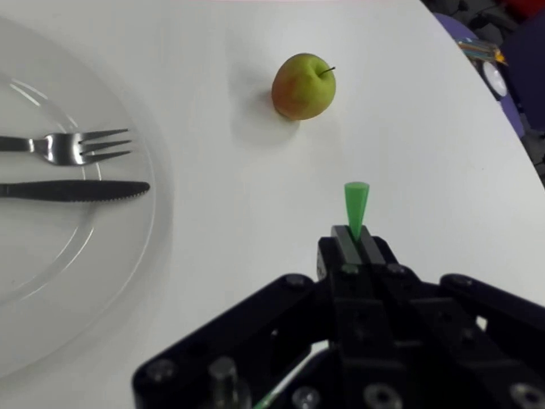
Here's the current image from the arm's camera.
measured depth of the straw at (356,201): 15.5 cm
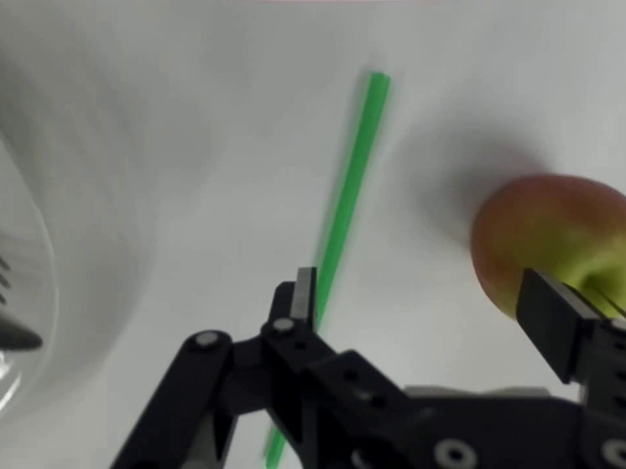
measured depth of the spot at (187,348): 10.9 cm
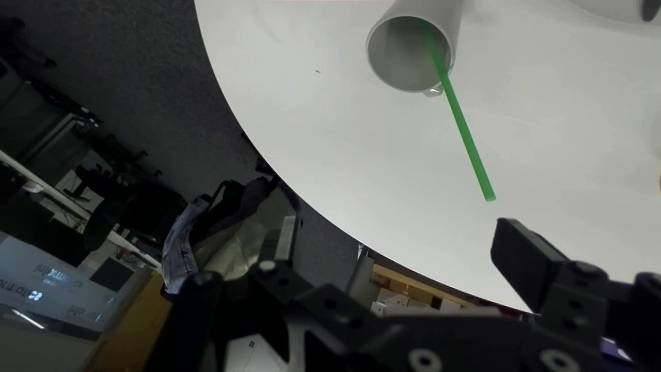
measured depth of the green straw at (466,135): 30.7 cm
